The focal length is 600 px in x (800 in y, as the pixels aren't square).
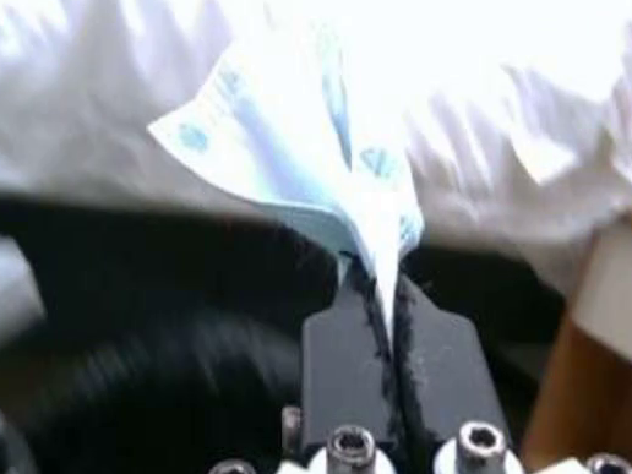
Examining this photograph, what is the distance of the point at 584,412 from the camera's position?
1110 mm

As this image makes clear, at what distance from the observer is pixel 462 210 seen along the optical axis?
812 millimetres

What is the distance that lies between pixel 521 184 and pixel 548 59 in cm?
13.4

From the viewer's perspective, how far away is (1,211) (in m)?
0.55

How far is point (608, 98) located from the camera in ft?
2.70

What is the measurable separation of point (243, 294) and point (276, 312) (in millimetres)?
66

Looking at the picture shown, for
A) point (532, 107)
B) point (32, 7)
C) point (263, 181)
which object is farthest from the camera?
point (532, 107)

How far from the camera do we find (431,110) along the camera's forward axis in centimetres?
76.2

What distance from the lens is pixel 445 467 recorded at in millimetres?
91

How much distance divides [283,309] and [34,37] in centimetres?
40.9

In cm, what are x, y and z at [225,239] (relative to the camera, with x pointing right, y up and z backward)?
(-10.4, -0.3, -69.2)

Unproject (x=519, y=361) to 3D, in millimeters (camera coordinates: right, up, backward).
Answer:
(401, -185, -1152)

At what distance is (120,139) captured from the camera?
56.0cm

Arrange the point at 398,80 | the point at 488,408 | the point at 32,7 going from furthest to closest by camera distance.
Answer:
the point at 398,80 → the point at 32,7 → the point at 488,408

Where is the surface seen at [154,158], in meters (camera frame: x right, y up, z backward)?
(-0.155, 0.056, -0.582)

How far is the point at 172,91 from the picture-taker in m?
0.56

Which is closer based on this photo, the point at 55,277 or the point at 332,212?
the point at 332,212

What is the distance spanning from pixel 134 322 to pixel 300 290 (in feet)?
0.74

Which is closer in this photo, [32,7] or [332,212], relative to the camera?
[332,212]

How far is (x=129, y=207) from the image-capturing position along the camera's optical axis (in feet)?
2.00

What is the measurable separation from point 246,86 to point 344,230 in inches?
1.54

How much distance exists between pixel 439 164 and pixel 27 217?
0.48 meters

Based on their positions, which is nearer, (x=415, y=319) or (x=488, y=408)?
(x=488, y=408)
